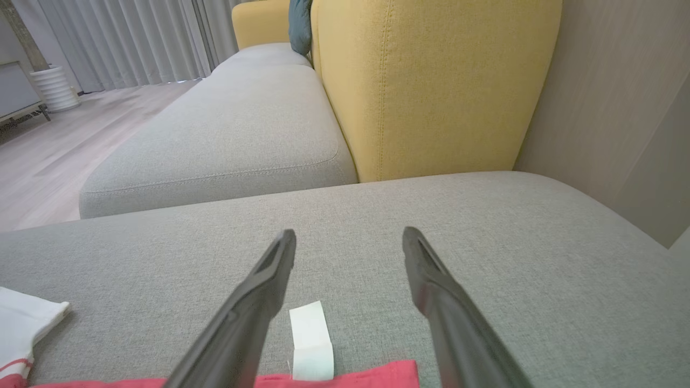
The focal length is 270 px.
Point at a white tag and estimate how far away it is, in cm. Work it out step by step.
Location: (310, 339)
Edge pixels: (293, 342), (330, 340)
Size in the image = √((330 − 293)² + (342 − 340)²) = 37 px
Actual size ≈ 2.6 cm
Distance from the camera = focal length × actual size ÷ size in the image = 270 × 2.6 ÷ 37 = 19.0 cm
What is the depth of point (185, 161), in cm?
51.2
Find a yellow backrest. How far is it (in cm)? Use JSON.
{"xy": [432, 81], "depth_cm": 39.6}
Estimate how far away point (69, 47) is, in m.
2.731
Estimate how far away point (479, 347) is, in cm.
6.1
